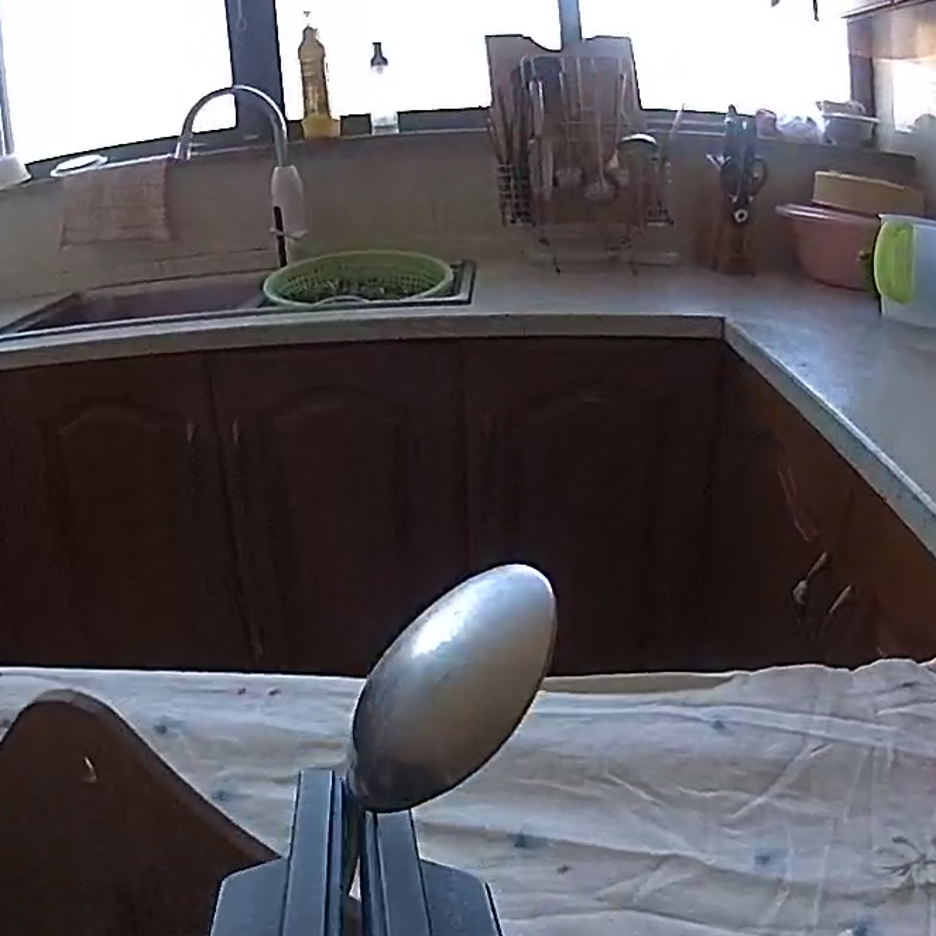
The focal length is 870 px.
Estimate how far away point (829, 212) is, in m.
1.196
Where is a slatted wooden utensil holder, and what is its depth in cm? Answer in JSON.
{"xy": [57, 867], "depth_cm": 18.3}
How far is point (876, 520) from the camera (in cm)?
60.8
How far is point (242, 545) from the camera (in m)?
1.322
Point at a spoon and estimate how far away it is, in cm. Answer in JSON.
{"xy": [449, 688], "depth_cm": 10.7}
